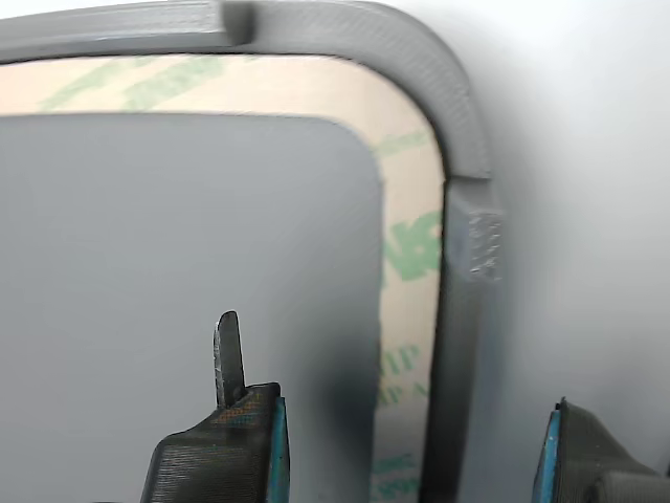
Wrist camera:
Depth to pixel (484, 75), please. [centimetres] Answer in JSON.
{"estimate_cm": 17.3}
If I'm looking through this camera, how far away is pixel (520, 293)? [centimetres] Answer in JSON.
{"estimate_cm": 19.3}
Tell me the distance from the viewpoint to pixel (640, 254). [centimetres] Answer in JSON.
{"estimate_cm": 18.5}
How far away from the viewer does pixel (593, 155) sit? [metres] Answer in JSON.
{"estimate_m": 0.176}
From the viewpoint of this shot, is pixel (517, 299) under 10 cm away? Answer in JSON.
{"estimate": false}
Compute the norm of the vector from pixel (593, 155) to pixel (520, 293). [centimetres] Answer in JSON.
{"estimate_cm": 4.3}
